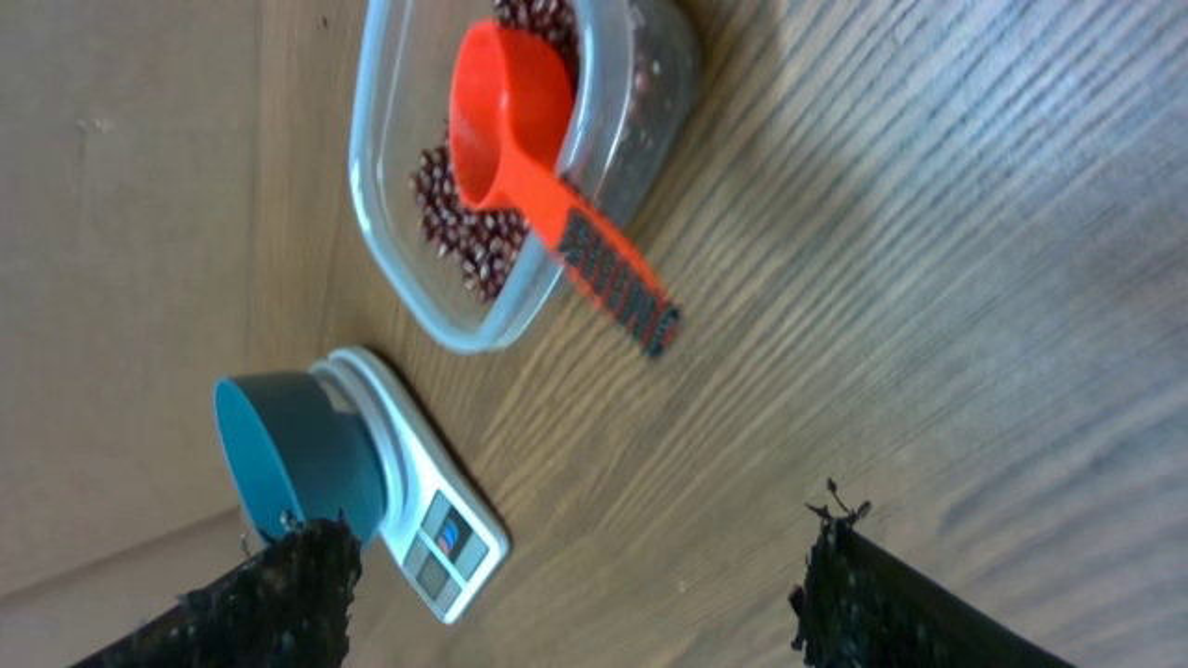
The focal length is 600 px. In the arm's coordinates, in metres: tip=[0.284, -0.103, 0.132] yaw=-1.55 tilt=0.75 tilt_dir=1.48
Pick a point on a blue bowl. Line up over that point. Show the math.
Blue bowl: at (303, 461)
Where the gripper would land: (893, 330)
Error right in the picture ~ -0.299 m
Error up in the picture ~ -0.141 m
Picture right, in the arm's axes = (cos(yaw), sin(yaw)) = (cos(-1.55), sin(-1.55)) = (0.021, -1.000)
Picture up, in the arm's axes = (-sin(yaw), cos(yaw)) = (1.000, 0.021)
Move = error right * picture right + error up * picture up = -0.299 * (0.021, -1.000) + (-0.141) * (1.000, 0.021) = (-0.147, 0.296) m
New position = tip + move = (0.284, -0.103) + (-0.147, 0.296) = (0.137, 0.193) m
Length of the move = sqrt((-0.147)**2 + 0.296**2) = 0.330 m
Lined up already (within 0.02 m)? 0.330 >= 0.02, so no
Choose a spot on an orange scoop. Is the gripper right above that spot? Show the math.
Orange scoop: at (509, 95)
Where the gripper would land: (893, 330)
Error right in the picture ~ -0.111 m
Error up in the picture ~ 0.070 m
Picture right, in the arm's axes = (cos(yaw), sin(yaw)) = (cos(-1.55), sin(-1.55)) = (0.021, -1.000)
Picture up, in the arm's axes = (-sin(yaw), cos(yaw)) = (1.000, 0.021)
Move = error right * picture right + error up * picture up = -0.111 * (0.021, -1.000) + 0.070 * (1.000, 0.021) = (0.068, 0.112) m
New position = tip + move = (0.284, -0.103) + (0.068, 0.112) = (0.352, 0.009) m
Length of the move = sqrt(0.068**2 + 0.112**2) = 0.131 m
Lined up (within 0.02 m)? 0.131 >= 0.02, so no
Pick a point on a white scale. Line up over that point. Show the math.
White scale: at (442, 535)
Where the gripper would land: (893, 330)
Error right in the picture ~ -0.260 m
Error up in the picture ~ -0.215 m
Picture right, in the arm's axes = (cos(yaw), sin(yaw)) = (cos(-1.55), sin(-1.55)) = (0.021, -1.000)
Picture up, in the arm's axes = (-sin(yaw), cos(yaw)) = (1.000, 0.021)
Move = error right * picture right + error up * picture up = -0.260 * (0.021, -1.000) + (-0.215) * (1.000, 0.021) = (-0.220, 0.255) m
New position = tip + move = (0.284, -0.103) + (-0.220, 0.255) = (0.064, 0.152) m
Length of the move = sqrt((-0.220)**2 + 0.255**2) = 0.337 m
Lined up already (within 0.02 m)? 0.337 >= 0.02, so no
